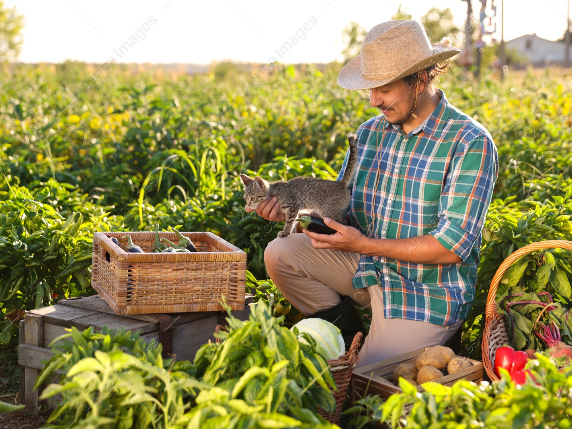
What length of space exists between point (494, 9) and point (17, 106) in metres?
5.73

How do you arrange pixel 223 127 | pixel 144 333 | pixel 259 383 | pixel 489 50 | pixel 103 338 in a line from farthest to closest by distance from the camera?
pixel 489 50 > pixel 223 127 > pixel 144 333 > pixel 103 338 > pixel 259 383

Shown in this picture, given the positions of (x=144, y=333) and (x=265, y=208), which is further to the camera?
(x=265, y=208)

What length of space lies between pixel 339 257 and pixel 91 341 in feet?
5.54

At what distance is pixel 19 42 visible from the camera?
18118 mm

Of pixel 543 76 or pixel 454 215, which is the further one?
pixel 543 76

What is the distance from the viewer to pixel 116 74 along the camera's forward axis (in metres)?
14.2

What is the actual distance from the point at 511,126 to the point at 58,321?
5.24m

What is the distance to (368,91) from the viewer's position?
333cm

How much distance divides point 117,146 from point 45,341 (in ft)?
11.4

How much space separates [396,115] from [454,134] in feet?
1.04

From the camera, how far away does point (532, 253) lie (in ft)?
9.57

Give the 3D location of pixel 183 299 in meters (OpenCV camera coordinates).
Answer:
(-0.52, 0.44, 2.71)

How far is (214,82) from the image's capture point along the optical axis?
40.6ft

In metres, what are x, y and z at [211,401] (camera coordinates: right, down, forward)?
(-0.22, 0.56, 1.59)

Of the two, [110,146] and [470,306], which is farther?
[110,146]

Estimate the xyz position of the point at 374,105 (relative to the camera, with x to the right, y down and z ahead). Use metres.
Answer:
(0.48, -0.59, 2.88)

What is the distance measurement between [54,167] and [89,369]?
3.74 meters

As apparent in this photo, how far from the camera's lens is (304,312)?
10.7ft

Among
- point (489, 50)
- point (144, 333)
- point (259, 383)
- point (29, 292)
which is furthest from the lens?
point (489, 50)

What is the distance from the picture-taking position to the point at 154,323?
2614 millimetres

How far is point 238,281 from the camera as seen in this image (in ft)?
9.15

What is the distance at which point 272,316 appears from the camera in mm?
1822
